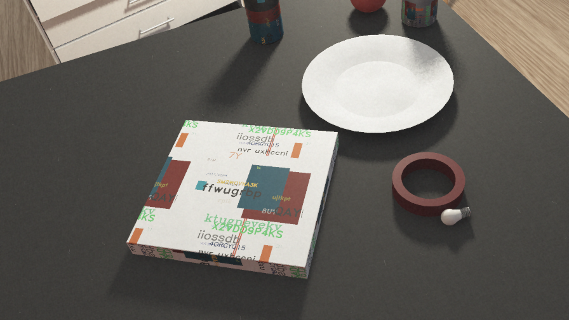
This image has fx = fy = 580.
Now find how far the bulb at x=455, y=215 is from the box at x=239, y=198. I get 30.2 centimeters.
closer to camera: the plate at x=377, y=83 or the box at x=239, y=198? I'd say the box.
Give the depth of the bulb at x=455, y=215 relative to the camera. I'd say 78.2 centimeters.
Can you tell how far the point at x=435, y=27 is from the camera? Looks like 109.9 centimeters.
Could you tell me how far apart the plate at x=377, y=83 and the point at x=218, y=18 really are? Estimated: 40.2 centimeters.
